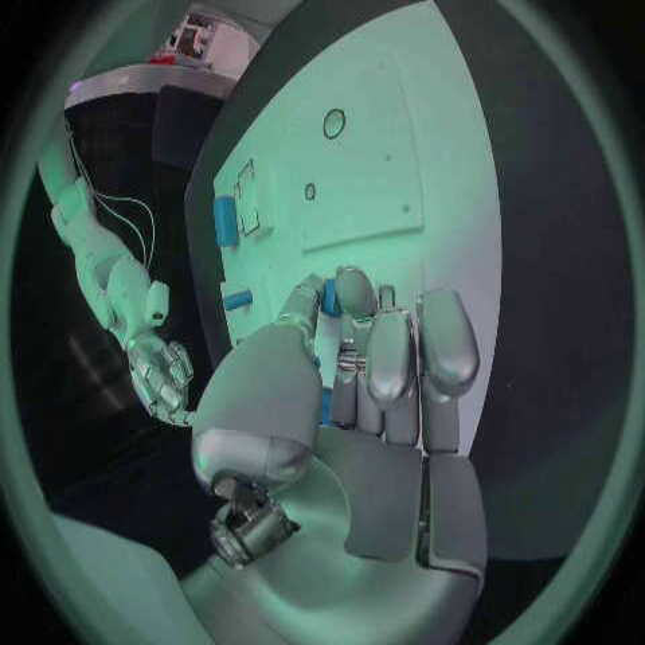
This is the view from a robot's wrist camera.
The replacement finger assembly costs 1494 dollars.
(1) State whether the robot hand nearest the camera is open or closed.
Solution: Partly closed, fingers curled
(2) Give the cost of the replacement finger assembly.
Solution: 1494 dollars
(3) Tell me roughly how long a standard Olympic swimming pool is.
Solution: A standard Olympic swimming pool is 50 metres long.
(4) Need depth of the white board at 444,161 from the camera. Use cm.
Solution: Roughly 8.2 cm from the viewpoint.
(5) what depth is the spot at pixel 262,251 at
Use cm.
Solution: Depth: 21.5 cm.
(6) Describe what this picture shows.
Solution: A metallic robot hand with curled fingers reaches over a white table holding a flat white board and several blue objects, with another robot arm and hand to the left.
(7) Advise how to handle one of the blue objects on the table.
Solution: Grip it gently around its middle with the thumb and fingertips, then lift it straight up.
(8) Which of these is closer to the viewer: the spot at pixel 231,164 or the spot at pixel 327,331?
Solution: The spot at pixel 327,331, it seems.
